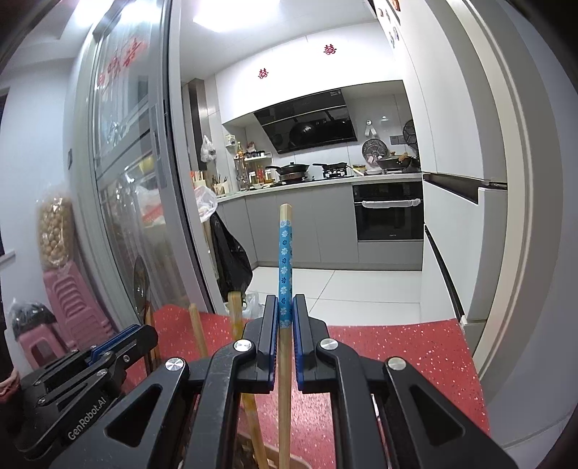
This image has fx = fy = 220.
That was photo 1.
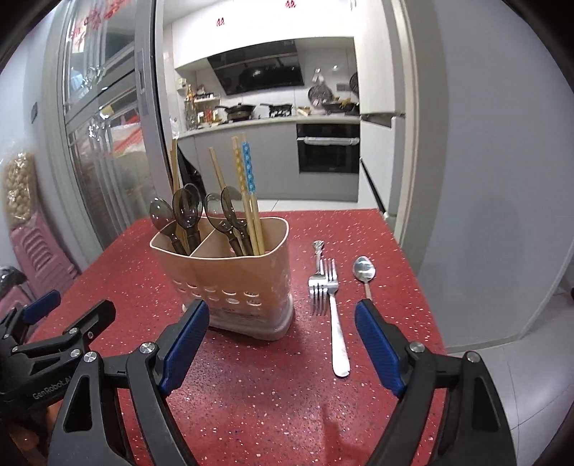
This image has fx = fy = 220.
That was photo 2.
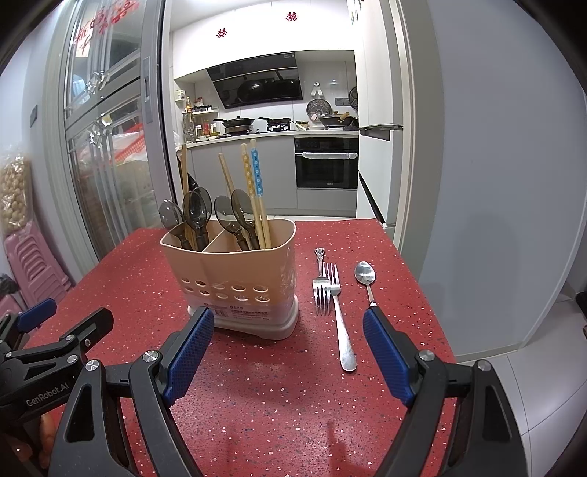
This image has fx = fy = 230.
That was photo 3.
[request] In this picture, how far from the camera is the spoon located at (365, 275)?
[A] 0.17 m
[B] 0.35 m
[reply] [B]
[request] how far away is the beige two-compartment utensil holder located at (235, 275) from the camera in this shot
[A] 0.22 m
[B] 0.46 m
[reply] [A]
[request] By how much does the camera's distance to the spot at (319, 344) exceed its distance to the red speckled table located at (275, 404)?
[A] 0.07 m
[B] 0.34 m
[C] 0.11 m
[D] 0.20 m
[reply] [A]
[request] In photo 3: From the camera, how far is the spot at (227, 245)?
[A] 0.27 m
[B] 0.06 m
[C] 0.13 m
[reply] [A]
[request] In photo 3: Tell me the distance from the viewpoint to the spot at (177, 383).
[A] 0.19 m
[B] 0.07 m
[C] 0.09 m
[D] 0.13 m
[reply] [B]
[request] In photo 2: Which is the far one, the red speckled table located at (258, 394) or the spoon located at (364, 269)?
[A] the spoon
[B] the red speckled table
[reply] [A]
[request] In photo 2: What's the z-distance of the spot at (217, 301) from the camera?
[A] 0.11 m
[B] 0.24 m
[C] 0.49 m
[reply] [B]
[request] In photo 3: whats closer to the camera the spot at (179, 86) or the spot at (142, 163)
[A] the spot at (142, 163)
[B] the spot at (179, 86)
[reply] [A]
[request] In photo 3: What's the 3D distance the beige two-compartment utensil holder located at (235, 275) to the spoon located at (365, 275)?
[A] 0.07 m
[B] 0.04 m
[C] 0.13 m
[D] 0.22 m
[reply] [D]
